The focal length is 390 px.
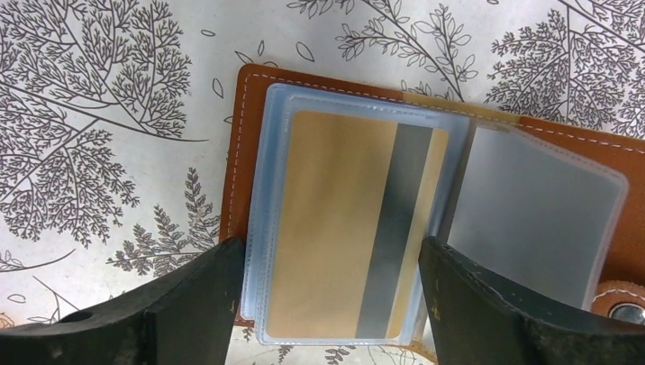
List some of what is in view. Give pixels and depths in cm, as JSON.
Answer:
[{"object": "grey card", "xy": [533, 212], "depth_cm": 11.9}]

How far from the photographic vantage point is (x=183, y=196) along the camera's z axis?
0.151 m

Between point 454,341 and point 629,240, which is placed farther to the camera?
point 629,240

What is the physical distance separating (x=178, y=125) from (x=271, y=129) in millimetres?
37

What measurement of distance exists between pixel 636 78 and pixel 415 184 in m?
0.089

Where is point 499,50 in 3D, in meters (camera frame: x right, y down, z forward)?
(0.062, -0.046, 0.136)

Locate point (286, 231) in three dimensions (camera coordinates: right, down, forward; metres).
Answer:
(-0.013, 0.018, 0.141)

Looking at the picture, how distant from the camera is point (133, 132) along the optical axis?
0.145 meters

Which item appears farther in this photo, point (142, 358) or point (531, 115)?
point (531, 115)

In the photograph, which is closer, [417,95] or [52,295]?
[417,95]

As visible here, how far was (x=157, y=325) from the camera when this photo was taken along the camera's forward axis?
0.077m

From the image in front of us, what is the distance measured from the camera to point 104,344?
0.060 m

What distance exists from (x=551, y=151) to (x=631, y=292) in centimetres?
6.3

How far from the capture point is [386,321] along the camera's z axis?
0.508 feet

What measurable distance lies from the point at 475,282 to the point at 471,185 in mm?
50

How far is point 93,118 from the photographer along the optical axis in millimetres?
144

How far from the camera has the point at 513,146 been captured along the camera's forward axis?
0.125 meters

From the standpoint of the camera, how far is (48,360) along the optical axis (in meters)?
0.049
